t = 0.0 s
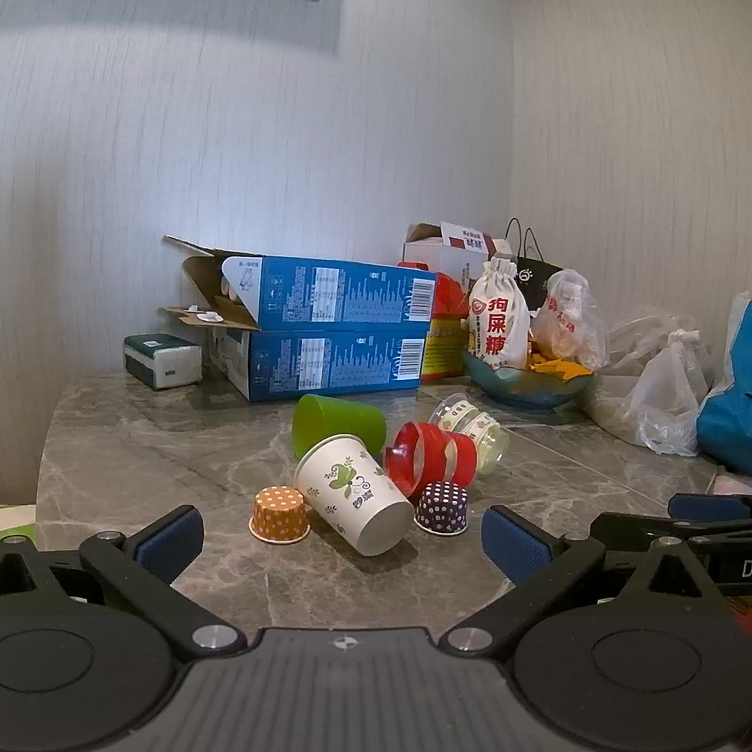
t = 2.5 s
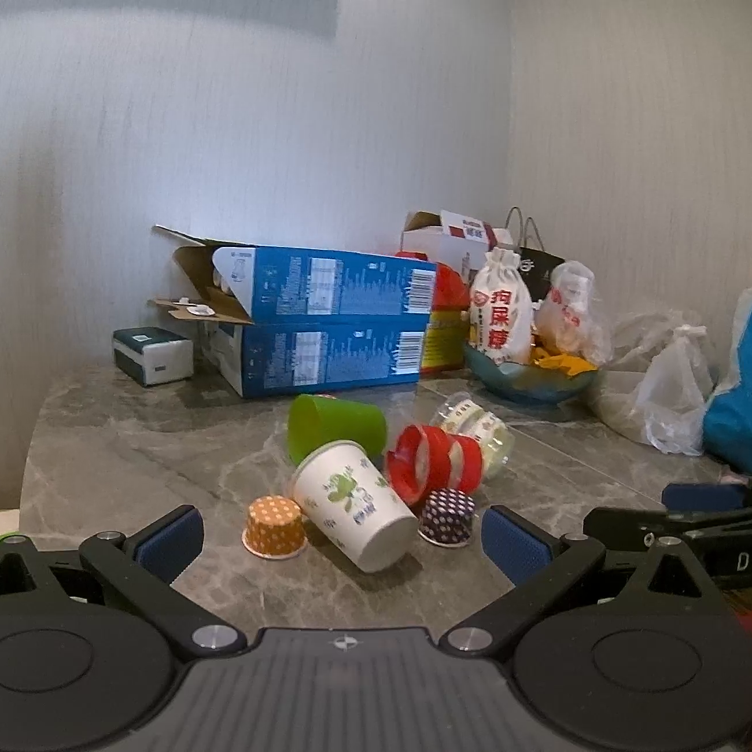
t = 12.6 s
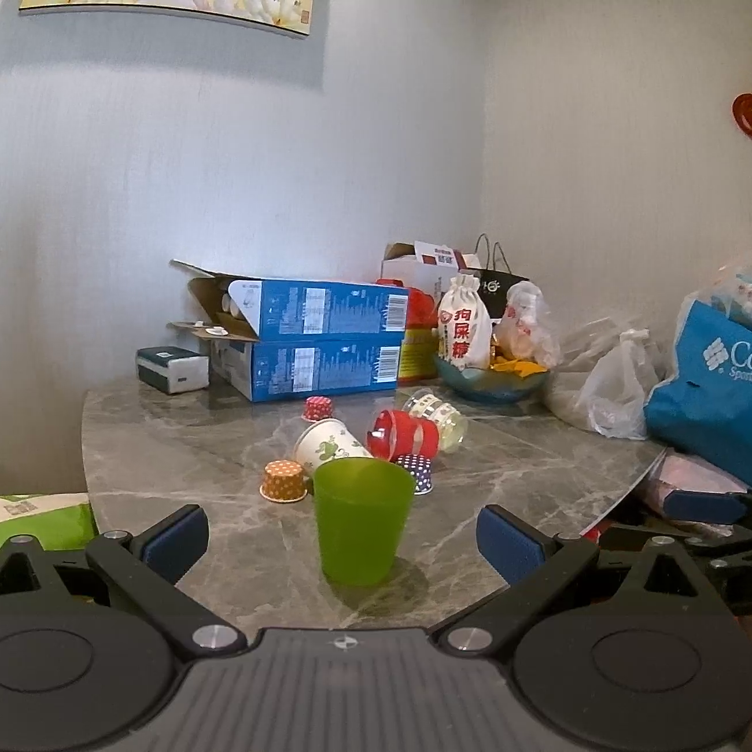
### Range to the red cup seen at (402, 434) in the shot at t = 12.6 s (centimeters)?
48.5

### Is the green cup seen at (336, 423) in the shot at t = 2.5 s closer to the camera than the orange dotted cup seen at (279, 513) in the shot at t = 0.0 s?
No

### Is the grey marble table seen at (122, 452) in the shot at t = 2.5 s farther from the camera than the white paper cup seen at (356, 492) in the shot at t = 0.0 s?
Yes

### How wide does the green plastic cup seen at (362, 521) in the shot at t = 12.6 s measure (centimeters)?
6.5

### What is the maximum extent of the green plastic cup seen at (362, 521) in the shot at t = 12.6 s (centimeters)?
10.2

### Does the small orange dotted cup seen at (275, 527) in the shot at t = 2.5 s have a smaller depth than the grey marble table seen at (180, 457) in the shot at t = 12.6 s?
Yes

